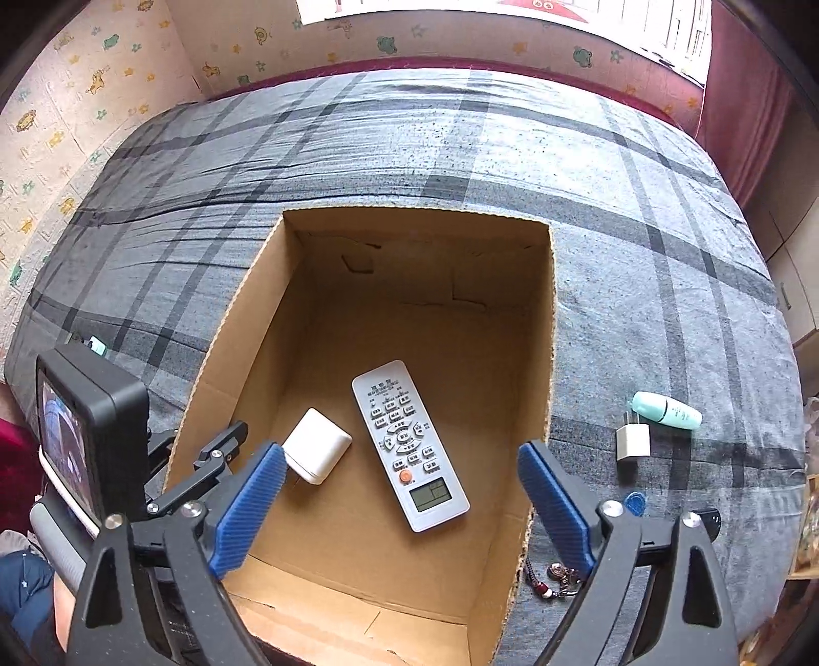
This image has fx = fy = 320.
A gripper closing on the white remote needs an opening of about 1.9 inches.
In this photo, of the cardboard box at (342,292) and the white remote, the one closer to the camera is the white remote.
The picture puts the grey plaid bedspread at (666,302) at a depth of 11.1 inches.
